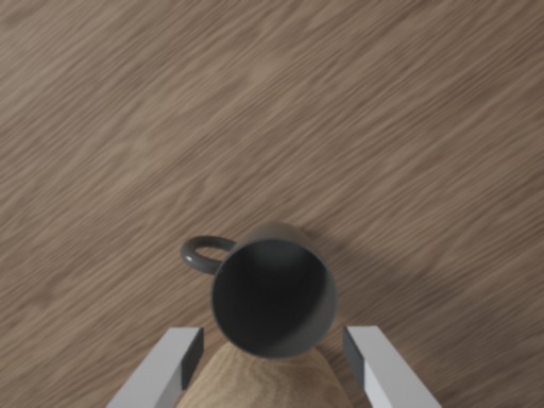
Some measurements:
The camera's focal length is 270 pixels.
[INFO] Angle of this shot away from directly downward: 6°
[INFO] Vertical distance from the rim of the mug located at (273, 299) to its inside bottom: 9 cm
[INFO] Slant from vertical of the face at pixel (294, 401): 10°
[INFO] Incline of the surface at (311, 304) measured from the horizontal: 87°
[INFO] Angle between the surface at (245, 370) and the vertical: 10°
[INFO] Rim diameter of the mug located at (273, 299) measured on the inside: 7 cm
